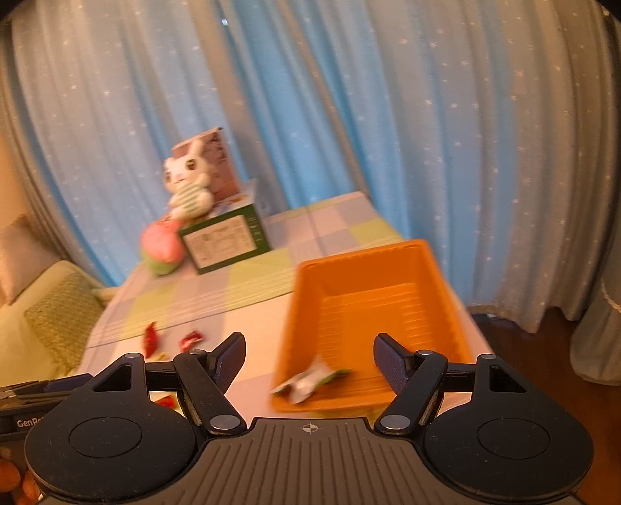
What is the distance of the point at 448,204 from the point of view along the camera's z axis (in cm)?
85.9

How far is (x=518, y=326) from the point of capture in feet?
3.579

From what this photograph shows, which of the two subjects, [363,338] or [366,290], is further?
[366,290]

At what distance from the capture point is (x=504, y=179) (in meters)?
0.794

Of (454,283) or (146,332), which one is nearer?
(146,332)

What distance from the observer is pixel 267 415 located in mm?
342

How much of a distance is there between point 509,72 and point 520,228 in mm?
566

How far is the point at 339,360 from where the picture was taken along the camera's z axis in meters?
0.387

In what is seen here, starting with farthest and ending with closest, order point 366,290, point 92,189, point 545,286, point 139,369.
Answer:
point 92,189
point 545,286
point 366,290
point 139,369

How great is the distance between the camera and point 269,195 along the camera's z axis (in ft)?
2.913

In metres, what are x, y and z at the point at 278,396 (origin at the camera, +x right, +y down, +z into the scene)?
(-0.032, 0.136, 0.289)

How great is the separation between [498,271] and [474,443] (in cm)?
123.2

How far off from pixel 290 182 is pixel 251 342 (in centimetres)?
62.3

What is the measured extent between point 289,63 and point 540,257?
110.9 cm

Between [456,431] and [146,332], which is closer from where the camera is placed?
[456,431]

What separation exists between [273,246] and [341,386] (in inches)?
17.09

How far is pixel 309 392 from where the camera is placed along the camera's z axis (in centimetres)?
28.1

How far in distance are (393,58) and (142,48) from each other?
847 mm

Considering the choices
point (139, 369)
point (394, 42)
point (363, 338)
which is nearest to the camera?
point (139, 369)

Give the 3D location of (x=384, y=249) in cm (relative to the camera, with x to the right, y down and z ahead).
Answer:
(12.0, -3.1, 45.6)

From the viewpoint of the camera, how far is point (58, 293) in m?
1.034

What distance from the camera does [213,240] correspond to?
0.661 m

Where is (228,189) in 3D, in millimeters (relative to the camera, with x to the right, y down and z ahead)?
(-214, -211, 739)
